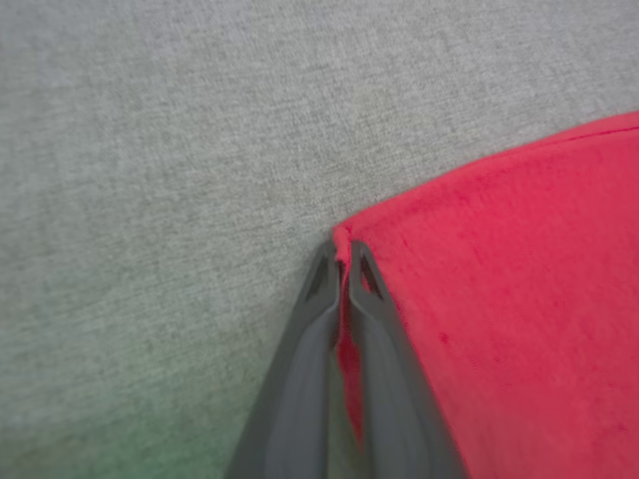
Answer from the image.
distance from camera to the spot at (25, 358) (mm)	80
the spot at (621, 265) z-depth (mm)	98
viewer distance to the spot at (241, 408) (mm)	81
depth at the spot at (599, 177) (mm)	102
